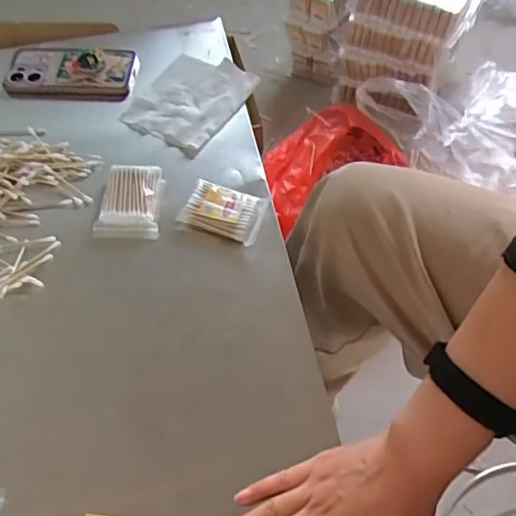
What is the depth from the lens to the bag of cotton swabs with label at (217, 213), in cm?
58.1
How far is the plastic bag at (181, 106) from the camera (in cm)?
67.0
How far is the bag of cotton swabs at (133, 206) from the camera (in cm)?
58.6
